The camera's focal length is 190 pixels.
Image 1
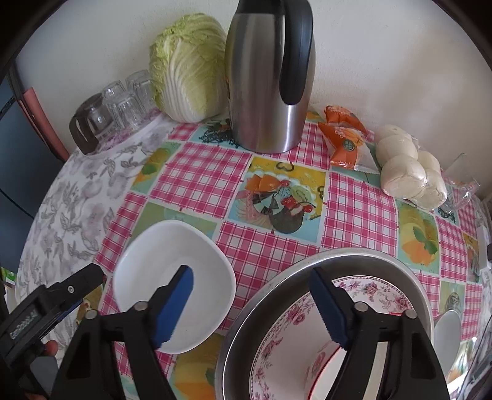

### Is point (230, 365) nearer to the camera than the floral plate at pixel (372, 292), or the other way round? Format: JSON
{"estimate": "point (230, 365)"}

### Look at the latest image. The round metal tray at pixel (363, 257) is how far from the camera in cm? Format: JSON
{"estimate_cm": 15.5}

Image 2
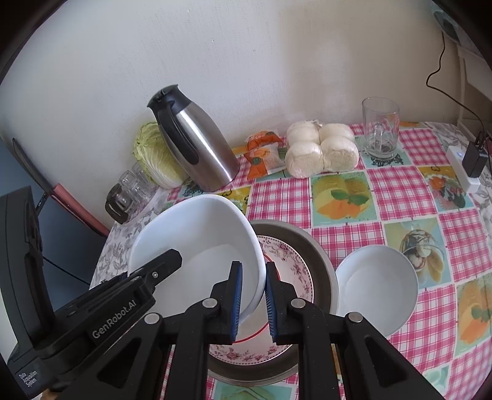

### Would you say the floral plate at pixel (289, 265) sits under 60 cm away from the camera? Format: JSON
{"estimate": true}

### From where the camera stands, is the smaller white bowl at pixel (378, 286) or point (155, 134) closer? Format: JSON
{"estimate": "smaller white bowl at pixel (378, 286)"}

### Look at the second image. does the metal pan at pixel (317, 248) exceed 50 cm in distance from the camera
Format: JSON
{"estimate": false}

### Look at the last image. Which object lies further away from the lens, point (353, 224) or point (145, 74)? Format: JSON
{"estimate": "point (145, 74)"}

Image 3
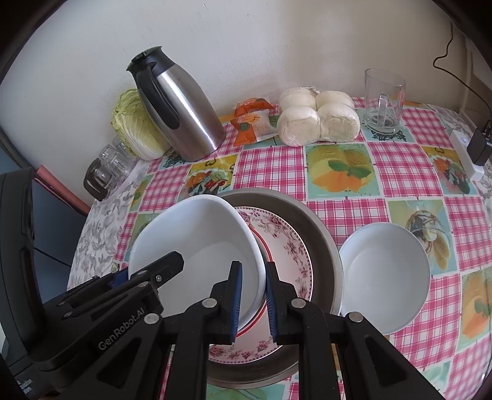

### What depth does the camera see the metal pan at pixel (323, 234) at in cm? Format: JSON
{"estimate_cm": 17.9}

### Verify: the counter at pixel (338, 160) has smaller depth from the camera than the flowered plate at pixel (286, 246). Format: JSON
{"estimate": false}

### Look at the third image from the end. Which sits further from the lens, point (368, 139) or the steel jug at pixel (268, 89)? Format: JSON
{"estimate": "point (368, 139)"}

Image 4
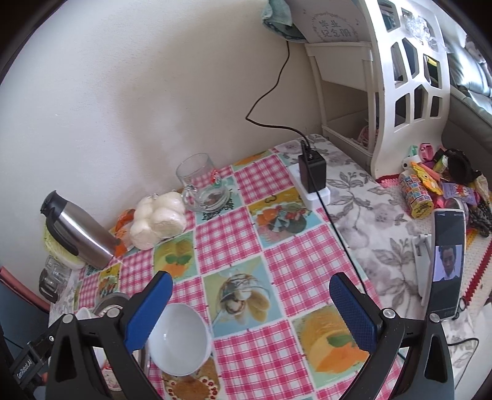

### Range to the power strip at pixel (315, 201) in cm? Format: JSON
{"estimate_cm": 33.7}

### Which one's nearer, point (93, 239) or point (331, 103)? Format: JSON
{"estimate": "point (93, 239)"}

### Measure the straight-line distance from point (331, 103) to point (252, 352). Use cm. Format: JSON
{"estimate_cm": 66.5}

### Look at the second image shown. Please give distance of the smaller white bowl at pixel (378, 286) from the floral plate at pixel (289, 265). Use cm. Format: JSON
{"estimate_cm": 12.9}

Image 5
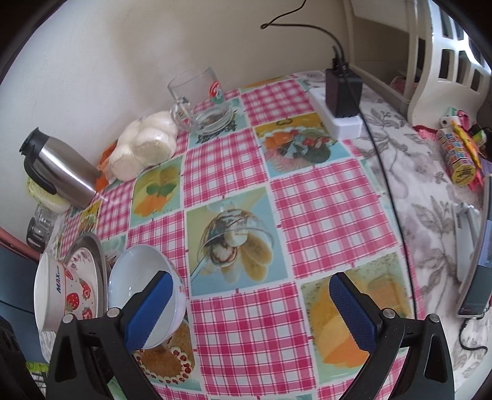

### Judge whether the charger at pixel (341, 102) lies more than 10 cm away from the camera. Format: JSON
{"estimate": true}

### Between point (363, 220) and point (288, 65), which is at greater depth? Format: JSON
{"estimate": "point (288, 65)"}

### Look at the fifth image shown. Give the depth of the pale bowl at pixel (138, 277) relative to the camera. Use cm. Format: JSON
{"estimate_cm": 20.1}

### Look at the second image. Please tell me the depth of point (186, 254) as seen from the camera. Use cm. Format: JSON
{"estimate_cm": 17.1}

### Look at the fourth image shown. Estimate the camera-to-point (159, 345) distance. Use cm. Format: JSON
{"estimate_cm": 22.6}

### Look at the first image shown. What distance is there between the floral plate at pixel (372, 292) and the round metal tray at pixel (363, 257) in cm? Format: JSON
{"estimate_cm": 4.0}

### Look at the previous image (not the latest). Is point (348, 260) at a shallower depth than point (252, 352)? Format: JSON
{"estimate": false}

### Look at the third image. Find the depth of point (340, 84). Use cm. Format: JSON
{"estimate_cm": 36.6}

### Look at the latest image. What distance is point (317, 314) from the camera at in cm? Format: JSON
{"estimate_cm": 16.0}

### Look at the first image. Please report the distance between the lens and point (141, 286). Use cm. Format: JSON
{"estimate_cm": 16.9}

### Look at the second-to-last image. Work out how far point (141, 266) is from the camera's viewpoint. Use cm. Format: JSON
{"estimate_cm": 39.2}

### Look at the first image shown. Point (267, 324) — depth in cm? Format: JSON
{"estimate_cm": 13.4}

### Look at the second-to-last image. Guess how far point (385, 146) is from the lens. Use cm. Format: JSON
{"estimate_cm": 29.1}

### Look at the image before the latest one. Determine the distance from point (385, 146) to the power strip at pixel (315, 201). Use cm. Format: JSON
{"estimate_cm": 19.5}

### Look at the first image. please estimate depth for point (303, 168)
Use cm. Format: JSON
{"estimate_cm": 27.4}

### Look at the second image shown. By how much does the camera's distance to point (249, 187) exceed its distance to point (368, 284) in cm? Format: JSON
{"estimate_cm": 22.5}

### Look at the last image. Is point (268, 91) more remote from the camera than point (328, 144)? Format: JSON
{"estimate": true}

